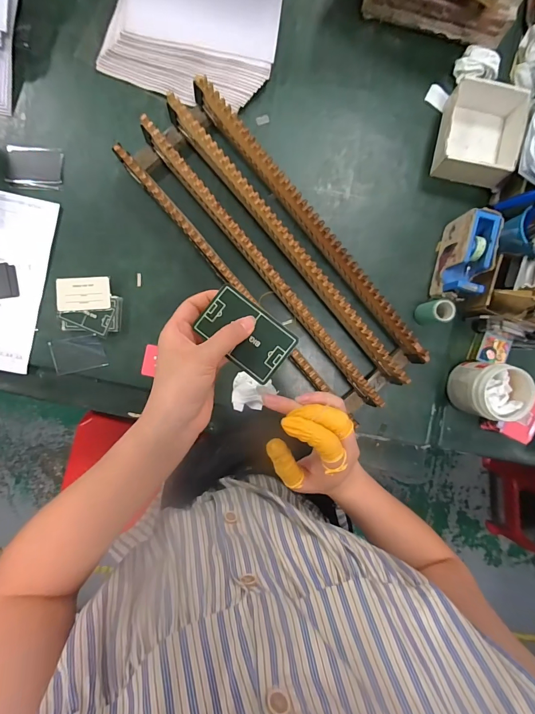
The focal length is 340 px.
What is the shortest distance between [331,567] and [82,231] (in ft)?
1.984

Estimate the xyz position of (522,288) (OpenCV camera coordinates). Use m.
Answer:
(0.422, -0.113, 0.561)

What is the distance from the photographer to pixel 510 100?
574mm

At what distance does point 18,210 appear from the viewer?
0.565 meters

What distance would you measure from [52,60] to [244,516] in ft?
2.507

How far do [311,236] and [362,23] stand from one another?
15.38 inches

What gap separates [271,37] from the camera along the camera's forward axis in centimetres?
55.8

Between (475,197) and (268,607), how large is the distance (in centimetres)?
70.7

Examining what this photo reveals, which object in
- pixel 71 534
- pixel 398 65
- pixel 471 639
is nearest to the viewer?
pixel 471 639

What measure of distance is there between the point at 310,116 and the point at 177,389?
56.9cm

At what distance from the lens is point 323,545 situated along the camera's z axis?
0.268 m

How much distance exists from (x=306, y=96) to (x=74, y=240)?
471mm

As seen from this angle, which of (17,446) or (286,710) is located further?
(17,446)

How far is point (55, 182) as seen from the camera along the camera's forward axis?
0.568 m

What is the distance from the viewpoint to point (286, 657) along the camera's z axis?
208mm

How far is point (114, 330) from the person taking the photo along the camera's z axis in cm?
57.2

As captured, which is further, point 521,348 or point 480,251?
point 521,348

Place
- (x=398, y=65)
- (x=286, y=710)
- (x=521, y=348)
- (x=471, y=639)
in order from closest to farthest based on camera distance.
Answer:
(x=286, y=710), (x=471, y=639), (x=398, y=65), (x=521, y=348)

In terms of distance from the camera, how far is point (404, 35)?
0.595 metres

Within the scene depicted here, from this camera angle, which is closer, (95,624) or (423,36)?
(95,624)

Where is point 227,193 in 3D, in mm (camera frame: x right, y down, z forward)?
(-68, -281, 581)

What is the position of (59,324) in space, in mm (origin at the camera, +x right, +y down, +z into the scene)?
(-344, -55, 560)

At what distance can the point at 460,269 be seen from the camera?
0.567 m
